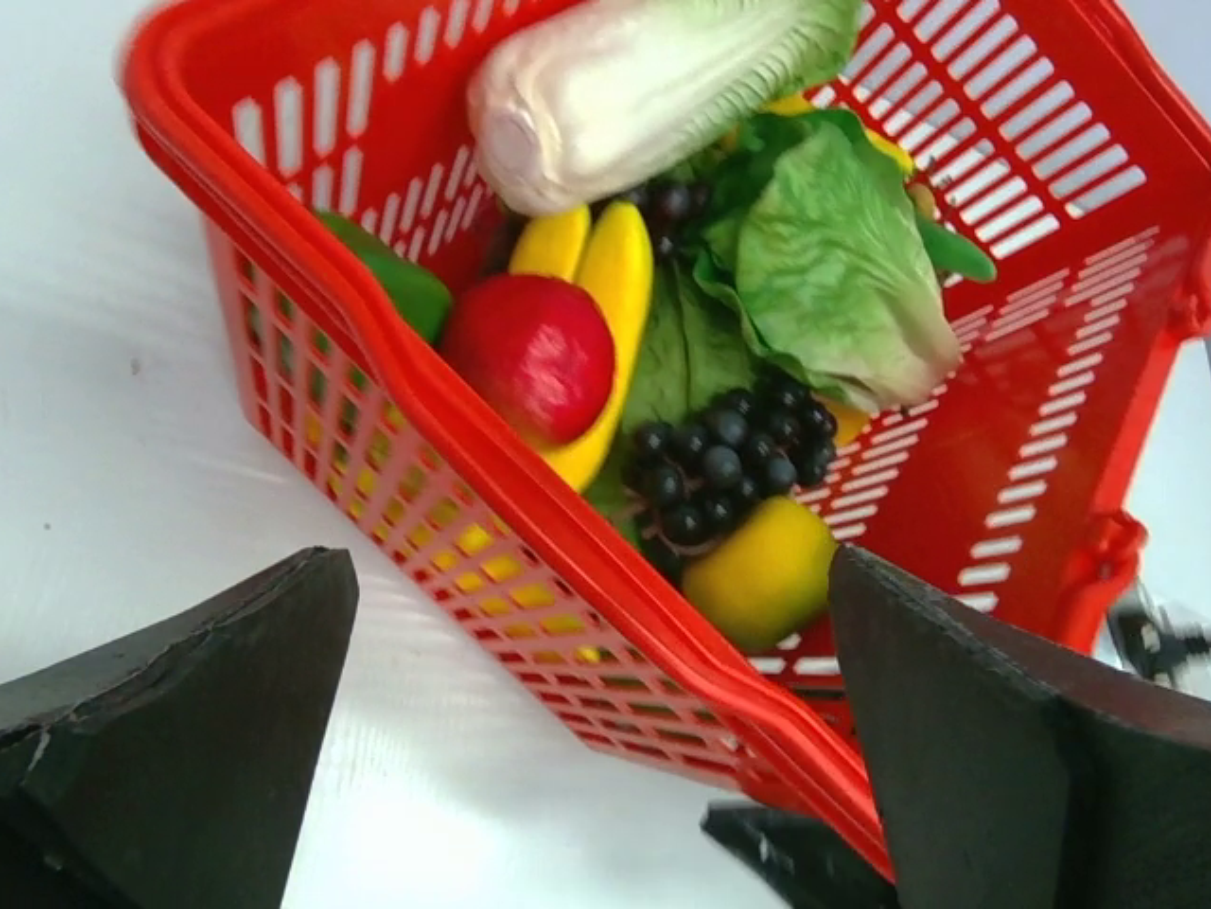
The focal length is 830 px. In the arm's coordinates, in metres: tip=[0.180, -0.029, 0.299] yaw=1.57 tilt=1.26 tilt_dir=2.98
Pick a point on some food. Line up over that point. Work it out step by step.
Food: pixel (805, 247)
Spot straight below the gripper: (327, 686)
Offset right in the picture ≈ 0.151 m
Offset up in the picture ≈ 0.175 m
Picture right, in the arm's axes = (cos(yaw), sin(yaw)) = (cos(1.57), sin(1.57)) = (0.001, 1.000)
Picture up, in the arm's axes = (-sin(yaw), cos(yaw)) = (-1.000, 0.001)
Move = offset right × picture right + offset up × picture up = 0.151 × (0.001, 1.000) + 0.175 × (-1.000, 0.001) = (-0.175, 0.151) m
Goal = tip + move = (0.180, -0.029) + (-0.175, 0.151) = (0.005, 0.122) m
Length of the move = √((-0.175)² + 0.151²) = 0.231 m
Lined up before the move (within 0.02 m)? 0.231 ≥ 0.02, so no
